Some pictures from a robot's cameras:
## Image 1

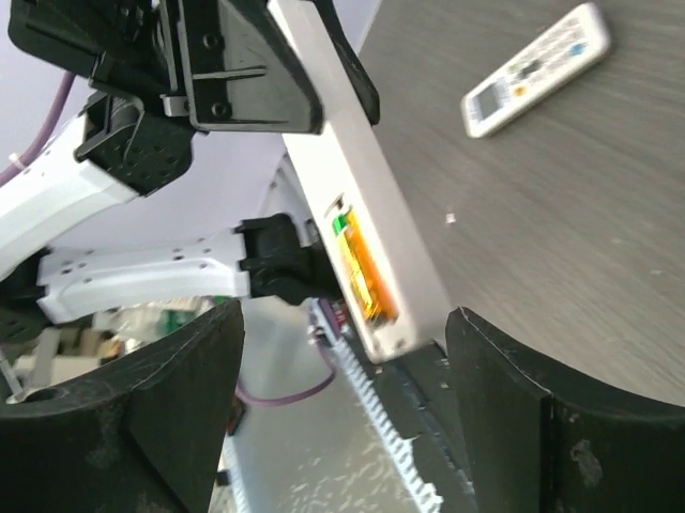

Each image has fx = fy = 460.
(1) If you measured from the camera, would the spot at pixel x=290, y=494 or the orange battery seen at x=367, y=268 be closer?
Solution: orange battery seen at x=367, y=268
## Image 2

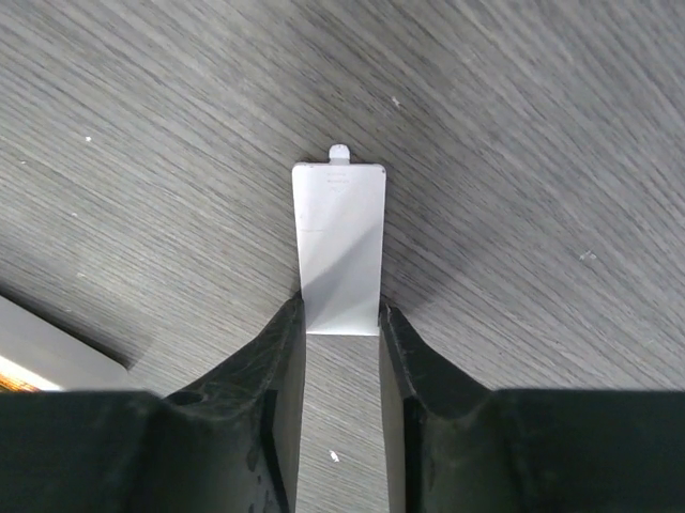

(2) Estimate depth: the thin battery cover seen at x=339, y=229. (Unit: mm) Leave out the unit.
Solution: 130
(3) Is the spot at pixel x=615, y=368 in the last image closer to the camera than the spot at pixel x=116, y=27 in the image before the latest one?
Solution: yes
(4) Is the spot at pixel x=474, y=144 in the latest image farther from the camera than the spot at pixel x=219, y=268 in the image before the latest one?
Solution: no
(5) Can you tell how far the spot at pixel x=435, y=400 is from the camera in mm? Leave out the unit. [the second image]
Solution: 71
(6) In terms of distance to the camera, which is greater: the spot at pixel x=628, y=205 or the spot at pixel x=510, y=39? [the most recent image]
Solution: spot at pixel x=628, y=205
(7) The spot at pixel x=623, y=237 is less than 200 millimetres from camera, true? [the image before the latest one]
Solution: no
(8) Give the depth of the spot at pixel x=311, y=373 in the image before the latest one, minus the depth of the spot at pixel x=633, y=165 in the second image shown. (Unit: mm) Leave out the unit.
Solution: 524
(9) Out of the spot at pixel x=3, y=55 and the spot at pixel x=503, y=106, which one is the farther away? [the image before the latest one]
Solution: spot at pixel x=3, y=55
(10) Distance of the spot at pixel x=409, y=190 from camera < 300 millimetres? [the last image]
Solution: yes
